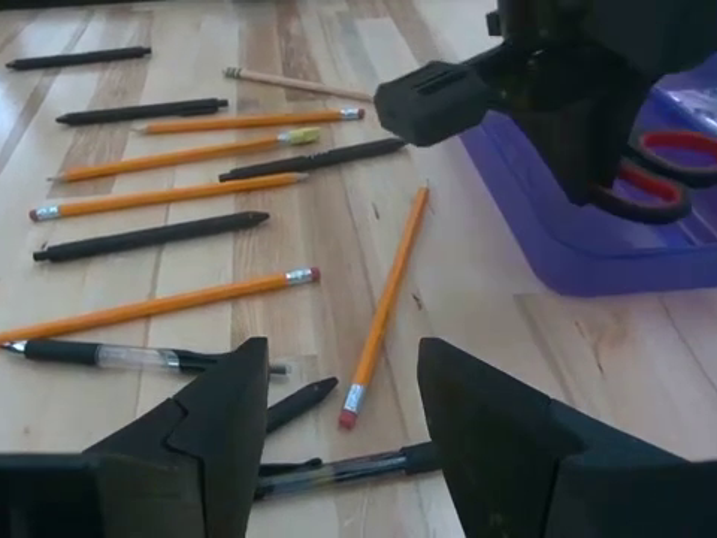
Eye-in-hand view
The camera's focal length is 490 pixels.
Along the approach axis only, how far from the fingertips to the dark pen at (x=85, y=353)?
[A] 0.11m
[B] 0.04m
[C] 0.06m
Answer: A
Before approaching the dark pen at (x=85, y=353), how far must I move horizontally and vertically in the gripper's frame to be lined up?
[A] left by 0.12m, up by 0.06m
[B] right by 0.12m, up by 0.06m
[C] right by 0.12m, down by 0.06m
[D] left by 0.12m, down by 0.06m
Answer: D
